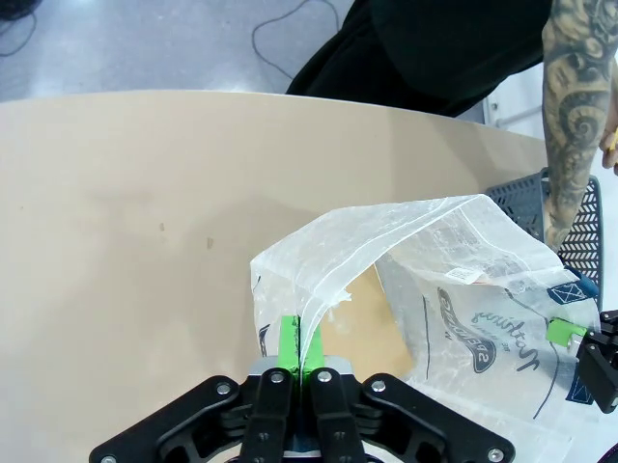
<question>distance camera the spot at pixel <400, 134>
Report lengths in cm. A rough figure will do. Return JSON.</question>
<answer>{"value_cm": 50}</answer>
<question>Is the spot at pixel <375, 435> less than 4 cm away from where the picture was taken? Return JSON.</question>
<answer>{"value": false}</answer>
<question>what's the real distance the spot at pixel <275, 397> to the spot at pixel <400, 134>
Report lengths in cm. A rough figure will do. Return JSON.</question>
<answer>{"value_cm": 48}</answer>
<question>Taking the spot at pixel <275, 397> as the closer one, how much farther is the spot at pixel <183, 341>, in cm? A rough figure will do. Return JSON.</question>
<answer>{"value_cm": 29}</answer>
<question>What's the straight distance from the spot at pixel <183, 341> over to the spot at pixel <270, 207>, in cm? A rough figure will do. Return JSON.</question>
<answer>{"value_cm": 19}</answer>
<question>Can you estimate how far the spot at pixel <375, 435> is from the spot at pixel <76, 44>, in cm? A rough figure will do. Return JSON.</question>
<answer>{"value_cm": 167}</answer>
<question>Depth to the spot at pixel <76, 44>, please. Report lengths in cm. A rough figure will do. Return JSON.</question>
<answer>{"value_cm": 111}</answer>
